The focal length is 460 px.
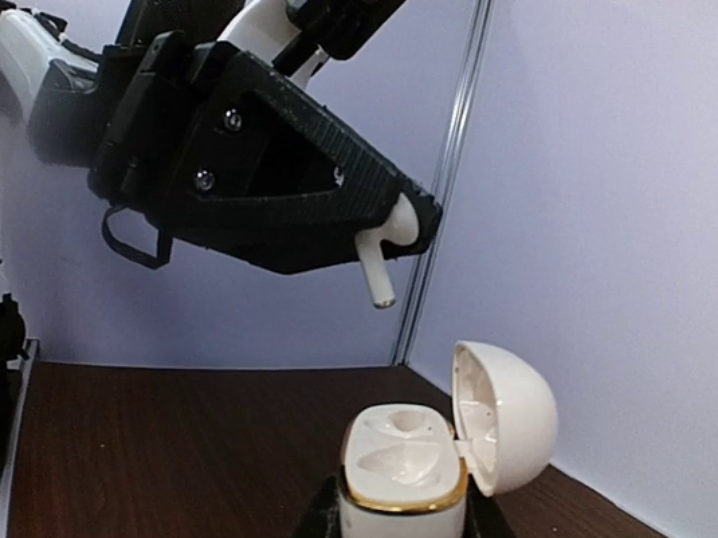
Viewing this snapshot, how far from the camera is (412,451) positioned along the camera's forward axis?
0.082 metres

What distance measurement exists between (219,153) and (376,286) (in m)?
0.067

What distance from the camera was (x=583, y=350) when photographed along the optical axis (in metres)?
0.636

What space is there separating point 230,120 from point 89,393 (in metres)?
0.563

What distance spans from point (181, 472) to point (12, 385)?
0.265 meters

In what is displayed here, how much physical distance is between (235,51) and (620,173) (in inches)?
25.57

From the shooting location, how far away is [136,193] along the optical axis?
141 millimetres

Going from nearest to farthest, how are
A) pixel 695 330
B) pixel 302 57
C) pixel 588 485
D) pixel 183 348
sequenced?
pixel 302 57 < pixel 695 330 < pixel 588 485 < pixel 183 348

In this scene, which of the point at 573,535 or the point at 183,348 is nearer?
the point at 573,535

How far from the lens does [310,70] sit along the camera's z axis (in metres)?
0.182

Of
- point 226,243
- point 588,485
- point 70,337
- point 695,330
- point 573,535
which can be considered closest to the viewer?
point 226,243

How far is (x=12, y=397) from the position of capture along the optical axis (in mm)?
445

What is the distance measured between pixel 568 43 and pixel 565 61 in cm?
3.5

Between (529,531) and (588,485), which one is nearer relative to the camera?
(529,531)

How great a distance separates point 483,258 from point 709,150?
45.2 cm

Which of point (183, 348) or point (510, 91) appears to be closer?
point (183, 348)

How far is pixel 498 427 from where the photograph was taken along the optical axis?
7.0 centimetres

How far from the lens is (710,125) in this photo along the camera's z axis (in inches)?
18.95

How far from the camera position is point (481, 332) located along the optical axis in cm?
81.8

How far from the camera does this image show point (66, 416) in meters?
0.467

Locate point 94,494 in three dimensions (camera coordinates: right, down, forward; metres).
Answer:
(-0.268, 0.226, 0.367)

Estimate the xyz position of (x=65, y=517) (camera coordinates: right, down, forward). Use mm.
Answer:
(-278, 232, 323)

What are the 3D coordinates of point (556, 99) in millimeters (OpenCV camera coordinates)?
(348, -300, 716)
